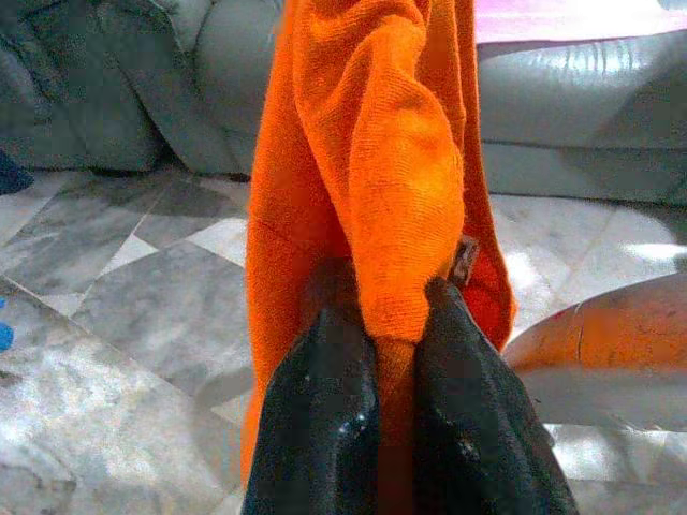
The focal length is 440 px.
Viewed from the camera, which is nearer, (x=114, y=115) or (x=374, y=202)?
(x=374, y=202)

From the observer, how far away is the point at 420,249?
7.2 cm

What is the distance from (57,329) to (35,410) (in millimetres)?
173

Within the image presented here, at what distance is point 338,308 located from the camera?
0.070 meters

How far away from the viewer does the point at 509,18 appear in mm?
814

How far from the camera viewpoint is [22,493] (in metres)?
0.747

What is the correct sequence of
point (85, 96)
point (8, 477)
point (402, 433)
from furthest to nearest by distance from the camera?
point (85, 96)
point (8, 477)
point (402, 433)

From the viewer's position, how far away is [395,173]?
0.074 m

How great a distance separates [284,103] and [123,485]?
862 mm

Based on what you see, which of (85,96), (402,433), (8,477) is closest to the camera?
(402,433)

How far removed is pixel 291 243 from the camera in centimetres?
10.3

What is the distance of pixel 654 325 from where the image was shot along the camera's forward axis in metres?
0.261

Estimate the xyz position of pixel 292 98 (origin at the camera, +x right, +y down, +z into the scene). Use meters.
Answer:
(-0.013, -0.039, 0.104)

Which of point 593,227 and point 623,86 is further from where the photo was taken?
point 593,227

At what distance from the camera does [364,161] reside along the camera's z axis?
7.8cm

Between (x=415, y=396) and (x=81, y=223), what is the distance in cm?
125.2

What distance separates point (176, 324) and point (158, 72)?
0.539 metres

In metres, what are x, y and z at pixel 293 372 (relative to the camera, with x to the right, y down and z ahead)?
(-0.007, 0.016, 0.062)

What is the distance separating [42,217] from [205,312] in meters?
0.564

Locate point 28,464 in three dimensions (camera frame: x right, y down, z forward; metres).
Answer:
(-0.570, 0.367, 0.773)

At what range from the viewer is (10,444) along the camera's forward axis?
793 mm

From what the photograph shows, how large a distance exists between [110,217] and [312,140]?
1189 mm
